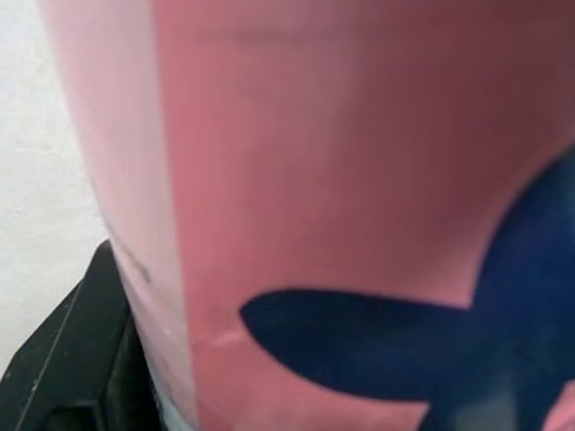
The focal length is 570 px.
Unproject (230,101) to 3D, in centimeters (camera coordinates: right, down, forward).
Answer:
(-0.5, -1.0, 4.7)

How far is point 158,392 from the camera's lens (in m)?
0.068

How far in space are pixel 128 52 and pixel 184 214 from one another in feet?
0.052

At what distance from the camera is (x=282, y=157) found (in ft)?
0.161

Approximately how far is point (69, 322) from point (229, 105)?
0.035 m

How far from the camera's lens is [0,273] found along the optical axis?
0.115 meters

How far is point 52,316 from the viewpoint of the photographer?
67 mm

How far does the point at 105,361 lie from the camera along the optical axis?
0.203ft

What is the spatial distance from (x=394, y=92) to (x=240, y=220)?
1.9 cm

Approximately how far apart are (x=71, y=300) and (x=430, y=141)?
0.154ft

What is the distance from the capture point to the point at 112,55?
50mm

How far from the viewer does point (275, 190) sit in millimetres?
51

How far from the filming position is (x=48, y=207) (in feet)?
0.399

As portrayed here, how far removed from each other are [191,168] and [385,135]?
0.059ft

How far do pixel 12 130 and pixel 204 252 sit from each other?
0.092 metres

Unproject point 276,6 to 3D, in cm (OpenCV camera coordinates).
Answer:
(-0.1, -1.6, 4.2)

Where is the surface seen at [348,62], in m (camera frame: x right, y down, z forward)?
(0.005, -0.012, 0.043)

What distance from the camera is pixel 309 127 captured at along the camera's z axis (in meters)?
0.047
